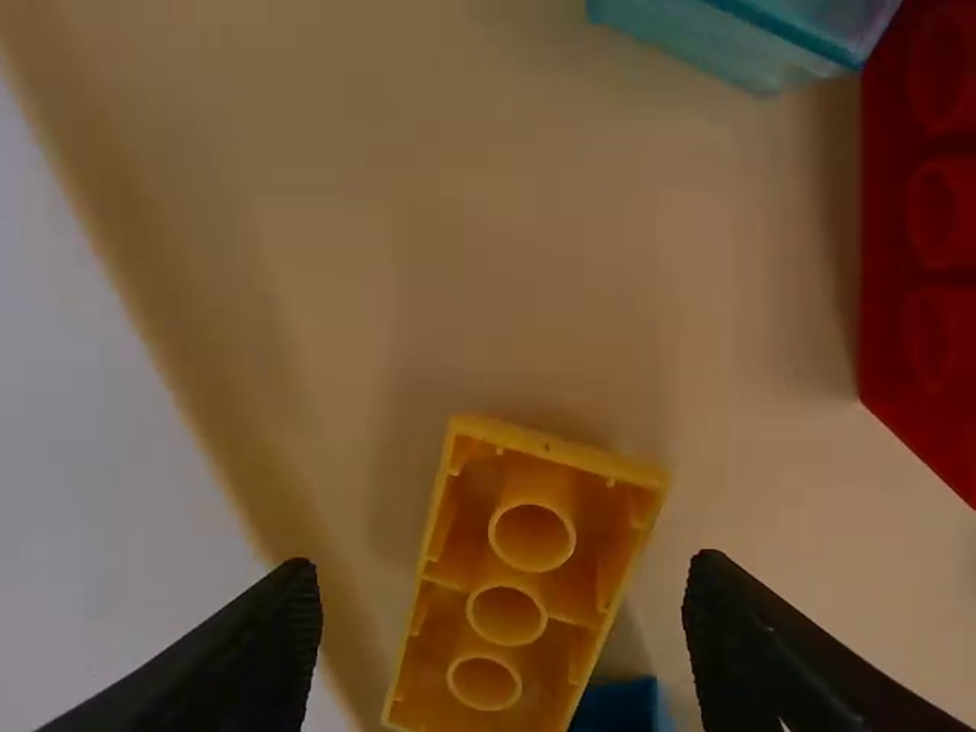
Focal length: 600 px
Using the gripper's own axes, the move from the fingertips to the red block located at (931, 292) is 5 cm to the right, 5 cm up and 0 cm forward.
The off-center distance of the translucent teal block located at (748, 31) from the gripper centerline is 3 cm to the right.
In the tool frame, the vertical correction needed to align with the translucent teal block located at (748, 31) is 8 cm up.
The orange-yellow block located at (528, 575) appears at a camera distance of 10 cm.
